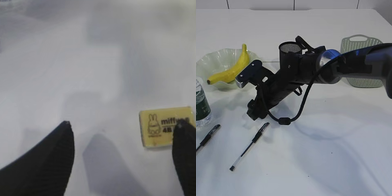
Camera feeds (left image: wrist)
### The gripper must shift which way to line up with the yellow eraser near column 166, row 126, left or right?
My answer: right.

